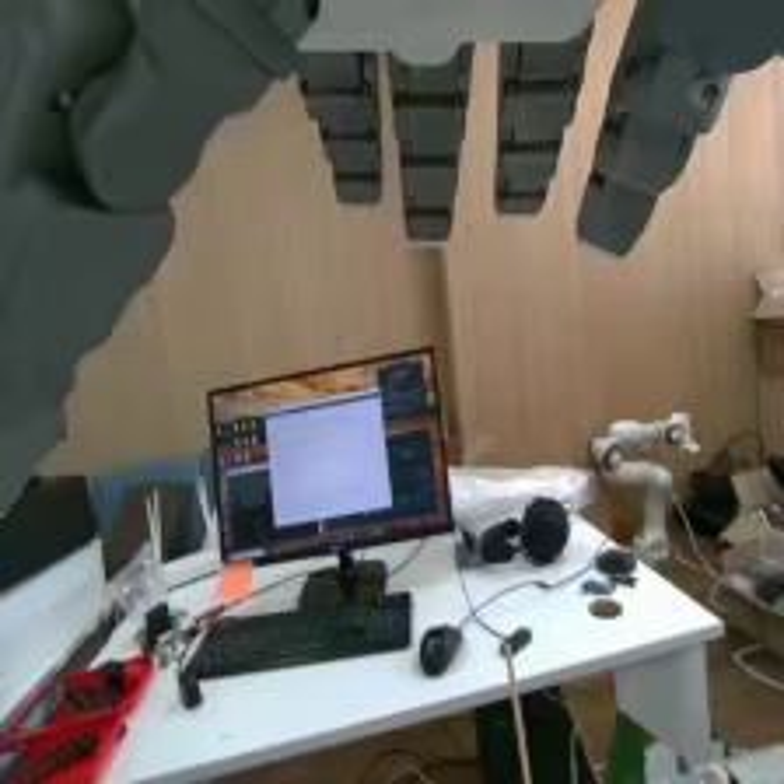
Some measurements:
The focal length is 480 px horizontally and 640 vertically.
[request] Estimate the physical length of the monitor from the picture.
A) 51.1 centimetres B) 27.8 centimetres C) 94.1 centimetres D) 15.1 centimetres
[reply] A
